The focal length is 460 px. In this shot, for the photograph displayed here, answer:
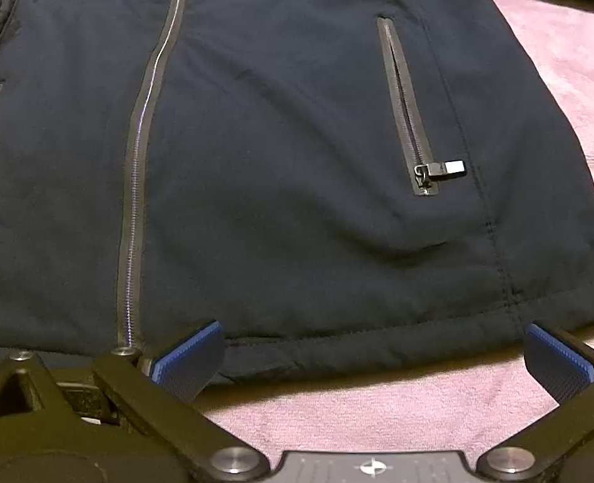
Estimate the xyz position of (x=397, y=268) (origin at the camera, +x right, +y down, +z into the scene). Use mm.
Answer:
(53, 14, 246)

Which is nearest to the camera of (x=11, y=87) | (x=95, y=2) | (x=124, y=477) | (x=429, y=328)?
(x=124, y=477)

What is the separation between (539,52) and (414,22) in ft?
0.362

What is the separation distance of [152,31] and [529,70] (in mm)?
313

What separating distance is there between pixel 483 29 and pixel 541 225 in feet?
0.605

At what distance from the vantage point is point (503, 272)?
23.8 centimetres

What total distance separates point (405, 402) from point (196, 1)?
373 mm

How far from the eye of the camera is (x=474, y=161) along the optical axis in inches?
10.48

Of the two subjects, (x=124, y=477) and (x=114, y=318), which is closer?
(x=124, y=477)

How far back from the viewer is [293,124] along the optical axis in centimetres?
29.0

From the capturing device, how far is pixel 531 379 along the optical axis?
23.5 centimetres

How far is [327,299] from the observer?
0.245m

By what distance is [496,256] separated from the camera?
0.791 feet

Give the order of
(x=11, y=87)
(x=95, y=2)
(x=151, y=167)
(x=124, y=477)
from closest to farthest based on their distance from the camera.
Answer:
1. (x=124, y=477)
2. (x=151, y=167)
3. (x=11, y=87)
4. (x=95, y=2)

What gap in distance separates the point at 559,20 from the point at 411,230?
0.287 meters

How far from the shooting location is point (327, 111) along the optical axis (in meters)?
0.292

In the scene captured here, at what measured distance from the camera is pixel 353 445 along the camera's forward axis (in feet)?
0.779

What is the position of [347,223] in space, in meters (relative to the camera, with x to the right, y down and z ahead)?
(0.028, -0.010, 0.256)

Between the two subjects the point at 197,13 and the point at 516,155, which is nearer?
the point at 516,155

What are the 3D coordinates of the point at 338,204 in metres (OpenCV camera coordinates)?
(0.023, -0.021, 0.260)

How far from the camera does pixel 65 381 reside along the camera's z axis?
0.083m

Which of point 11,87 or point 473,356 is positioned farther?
point 11,87

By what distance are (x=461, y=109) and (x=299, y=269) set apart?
0.497ft
